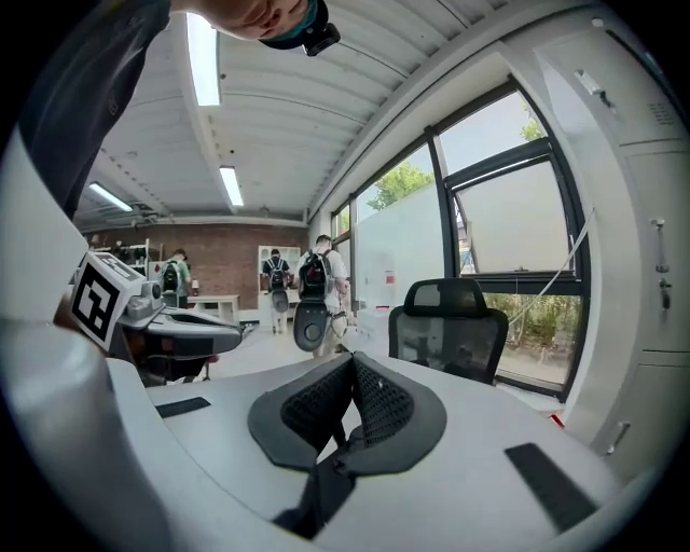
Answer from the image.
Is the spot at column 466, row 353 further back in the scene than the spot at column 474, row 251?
no
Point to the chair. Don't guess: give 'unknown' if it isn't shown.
column 449, row 323
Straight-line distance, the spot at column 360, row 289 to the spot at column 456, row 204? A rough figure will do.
around 1.7 m
